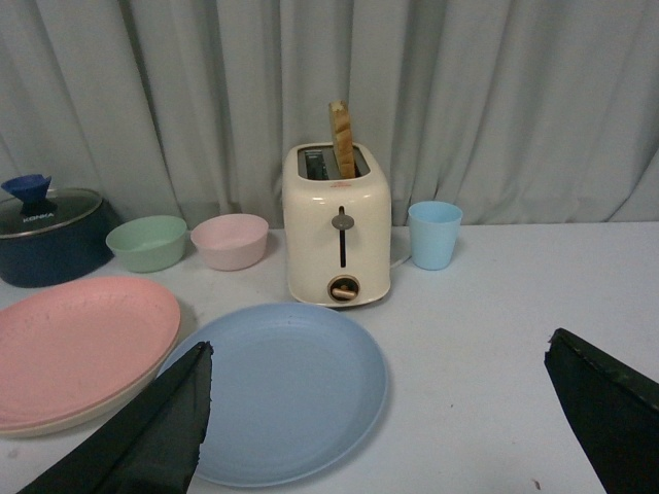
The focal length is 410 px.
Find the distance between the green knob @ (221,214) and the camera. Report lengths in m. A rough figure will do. Not found.
